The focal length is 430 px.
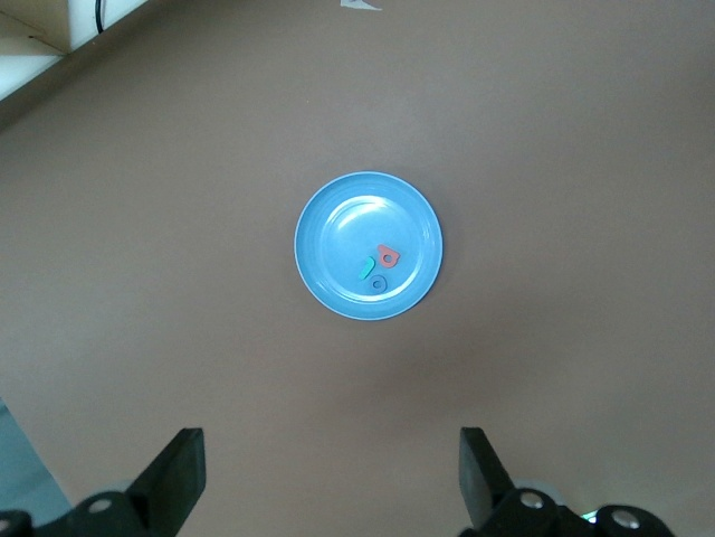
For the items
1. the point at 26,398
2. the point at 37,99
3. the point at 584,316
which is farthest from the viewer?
the point at 26,398

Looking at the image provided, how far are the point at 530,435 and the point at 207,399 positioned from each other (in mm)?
478

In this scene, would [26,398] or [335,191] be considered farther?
[26,398]

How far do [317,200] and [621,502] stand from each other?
0.605 m

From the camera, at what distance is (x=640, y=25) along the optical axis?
1.725 feet

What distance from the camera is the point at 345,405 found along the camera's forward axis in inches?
24.99

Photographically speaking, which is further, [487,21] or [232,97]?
[232,97]

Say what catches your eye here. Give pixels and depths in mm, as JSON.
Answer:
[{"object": "blue plate", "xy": [331, 218], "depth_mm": 593}]

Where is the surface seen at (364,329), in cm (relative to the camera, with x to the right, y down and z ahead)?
(0.5, 8.0, 61.6)

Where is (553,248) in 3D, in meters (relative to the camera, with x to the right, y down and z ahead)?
(0.256, -0.032, 0.574)

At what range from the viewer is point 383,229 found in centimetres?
58.8

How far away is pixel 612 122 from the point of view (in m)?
0.544

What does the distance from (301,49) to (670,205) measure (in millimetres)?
522

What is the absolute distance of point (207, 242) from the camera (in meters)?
0.622

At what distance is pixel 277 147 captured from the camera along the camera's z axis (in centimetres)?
59.2

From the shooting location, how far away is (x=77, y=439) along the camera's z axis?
2.267ft

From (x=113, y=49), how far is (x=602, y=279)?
0.739 meters

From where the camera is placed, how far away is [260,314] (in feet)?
2.064
